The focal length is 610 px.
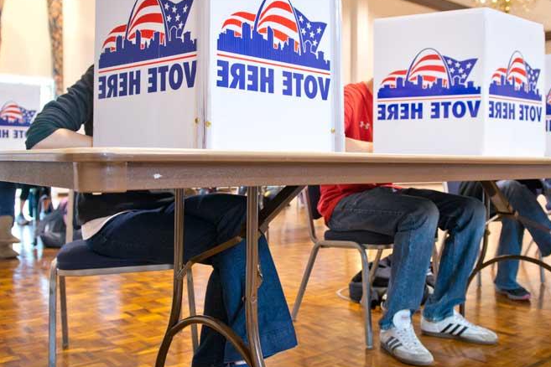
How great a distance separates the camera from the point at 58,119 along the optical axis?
4.37 feet

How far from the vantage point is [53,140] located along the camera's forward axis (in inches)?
49.4

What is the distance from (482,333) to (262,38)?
121cm

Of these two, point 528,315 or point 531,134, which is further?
point 528,315

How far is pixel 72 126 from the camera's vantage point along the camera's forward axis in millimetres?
1360

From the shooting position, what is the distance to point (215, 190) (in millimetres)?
2630

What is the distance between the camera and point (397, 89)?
5.46 feet

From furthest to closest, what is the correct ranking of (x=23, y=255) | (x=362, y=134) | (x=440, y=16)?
(x=23, y=255)
(x=362, y=134)
(x=440, y=16)

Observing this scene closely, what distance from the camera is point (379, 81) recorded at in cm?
169

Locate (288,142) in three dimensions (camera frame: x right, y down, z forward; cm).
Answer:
(2, -7, 106)

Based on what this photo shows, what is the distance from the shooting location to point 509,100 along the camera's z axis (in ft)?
5.30

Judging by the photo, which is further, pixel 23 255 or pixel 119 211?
pixel 23 255

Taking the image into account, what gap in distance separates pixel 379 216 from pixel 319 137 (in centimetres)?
68

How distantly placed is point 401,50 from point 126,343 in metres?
1.15

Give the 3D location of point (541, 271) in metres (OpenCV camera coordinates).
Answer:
(1.18, 0.39, 2.72)

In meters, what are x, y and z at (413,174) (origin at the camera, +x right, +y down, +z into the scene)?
(0.23, -0.01, 1.01)

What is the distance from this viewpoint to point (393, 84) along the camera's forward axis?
167cm

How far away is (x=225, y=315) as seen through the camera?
1381 millimetres

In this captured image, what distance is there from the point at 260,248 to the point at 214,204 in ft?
0.55

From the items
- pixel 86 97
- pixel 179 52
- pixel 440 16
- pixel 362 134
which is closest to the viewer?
pixel 179 52

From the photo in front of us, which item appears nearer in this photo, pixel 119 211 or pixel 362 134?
pixel 119 211

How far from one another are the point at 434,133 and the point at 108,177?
1.12 m

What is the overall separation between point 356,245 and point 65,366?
0.86 metres
